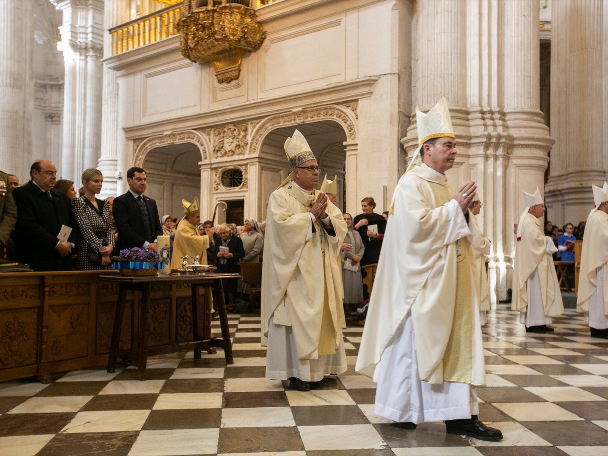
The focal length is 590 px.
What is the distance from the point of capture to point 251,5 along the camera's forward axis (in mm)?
13168

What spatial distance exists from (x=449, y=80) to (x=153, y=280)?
750 centimetres

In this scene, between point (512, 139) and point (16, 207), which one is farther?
point (512, 139)

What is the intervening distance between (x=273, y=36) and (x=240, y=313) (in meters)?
6.51

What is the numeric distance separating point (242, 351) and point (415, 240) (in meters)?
3.02

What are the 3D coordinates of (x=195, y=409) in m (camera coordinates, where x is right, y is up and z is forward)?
(-0.66, -1.10, 3.57)

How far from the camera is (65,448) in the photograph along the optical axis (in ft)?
9.34

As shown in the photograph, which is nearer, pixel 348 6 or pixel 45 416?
pixel 45 416

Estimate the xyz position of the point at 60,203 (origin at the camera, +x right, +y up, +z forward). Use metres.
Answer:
(-2.10, 0.21, 5.09)

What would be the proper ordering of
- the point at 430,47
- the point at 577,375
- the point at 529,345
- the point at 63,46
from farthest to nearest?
1. the point at 63,46
2. the point at 430,47
3. the point at 529,345
4. the point at 577,375

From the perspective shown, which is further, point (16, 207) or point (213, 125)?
point (213, 125)

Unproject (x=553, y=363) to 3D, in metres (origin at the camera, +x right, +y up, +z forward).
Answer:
(2.21, -1.20, 5.21)

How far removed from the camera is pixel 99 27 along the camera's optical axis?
74.1 feet

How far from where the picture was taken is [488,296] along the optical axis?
778 centimetres

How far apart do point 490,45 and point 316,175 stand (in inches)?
296

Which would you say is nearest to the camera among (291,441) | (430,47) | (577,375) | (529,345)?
(291,441)

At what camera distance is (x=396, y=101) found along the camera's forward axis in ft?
35.7

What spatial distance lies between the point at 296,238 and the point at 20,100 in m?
14.1

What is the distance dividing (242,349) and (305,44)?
8177mm

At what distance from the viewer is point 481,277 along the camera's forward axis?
730 centimetres

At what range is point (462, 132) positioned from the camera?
1018cm

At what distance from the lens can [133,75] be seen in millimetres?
15784

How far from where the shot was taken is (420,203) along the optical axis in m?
3.25
